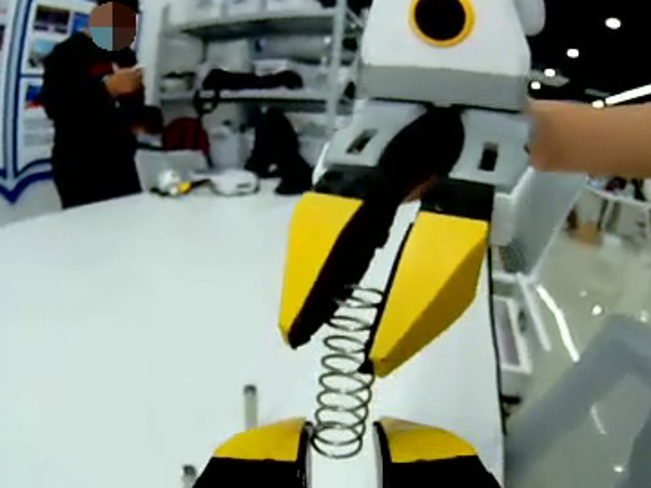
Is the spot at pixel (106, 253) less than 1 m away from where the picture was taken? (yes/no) yes
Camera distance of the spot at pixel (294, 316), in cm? ~9.3 cm
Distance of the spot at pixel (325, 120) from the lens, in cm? ~241.6 cm
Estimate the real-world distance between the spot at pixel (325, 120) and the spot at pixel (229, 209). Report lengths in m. ~1.472 m
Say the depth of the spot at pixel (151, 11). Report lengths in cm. ~229.1 cm
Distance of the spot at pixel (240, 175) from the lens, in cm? ~139.9 cm
